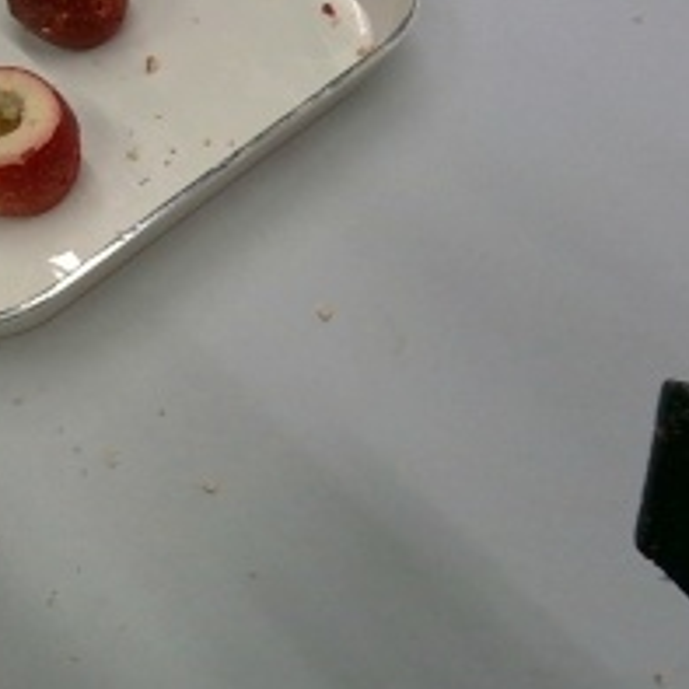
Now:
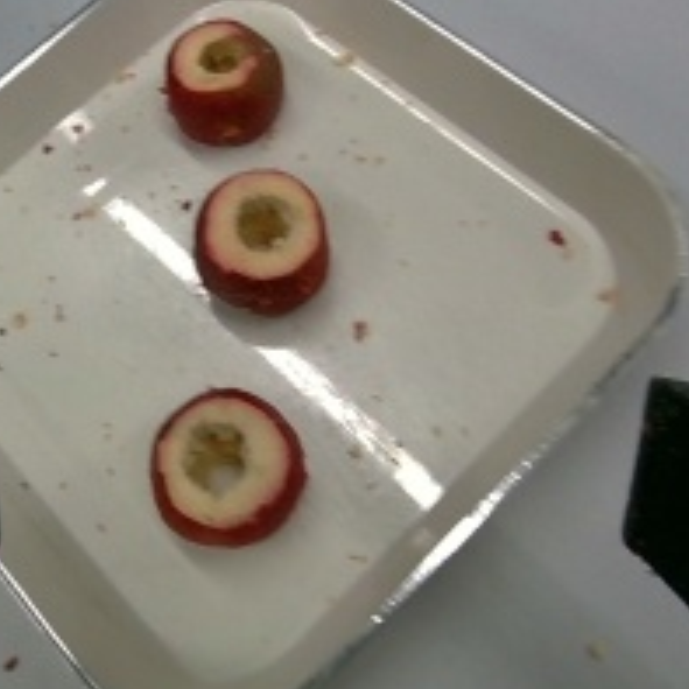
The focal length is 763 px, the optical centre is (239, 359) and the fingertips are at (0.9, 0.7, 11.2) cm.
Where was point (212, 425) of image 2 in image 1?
out of view
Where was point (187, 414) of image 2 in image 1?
out of view
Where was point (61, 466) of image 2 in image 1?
out of view
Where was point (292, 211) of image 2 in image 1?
out of view
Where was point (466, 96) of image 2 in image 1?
out of view
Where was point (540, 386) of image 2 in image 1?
[299, 112]
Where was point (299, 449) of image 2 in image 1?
[72, 118]
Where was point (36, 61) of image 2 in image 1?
out of view
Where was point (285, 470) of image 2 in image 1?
[55, 122]
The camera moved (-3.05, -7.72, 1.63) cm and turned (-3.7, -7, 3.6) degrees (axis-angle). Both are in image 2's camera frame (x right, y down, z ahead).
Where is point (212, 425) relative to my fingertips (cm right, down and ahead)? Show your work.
Match in image 1: out of view, so can't triangulate
Depth ~ 14.6 cm
Right of the camera = (x - centre x) * depth / focal length = (212 - 239) * 14.6 / 763 = -0.5 cm
Down from the camera = (y - centre y) * depth / focal length = (425 - 359) * 14.6 / 763 = 1.3 cm
Offset = (right, down, depth) - fingertips = (-0.5, 1.3, 14.6) - (0.9, 0.7, 11.2) = (-1.4, 0.6, 3.4) cm
Would closing now pinch that exact spot? no
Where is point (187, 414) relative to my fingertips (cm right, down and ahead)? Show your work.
Match in image 1: out of view, so can't triangulate
Depth ~ 14.6 cm
Right of the camera = (x - centre x) * depth / focal length = (187 - 239) * 14.6 / 763 = -1.0 cm
Down from the camera = (y - centre y) * depth / focal length = (414 - 359) * 14.6 / 763 = 1.1 cm
Offset = (right, down, depth) - fingertips = (-1.0, 1.1, 14.6) - (0.9, 0.7, 11.2) = (-1.9, 0.4, 3.4) cm
Would closing now pinch that exact spot? no
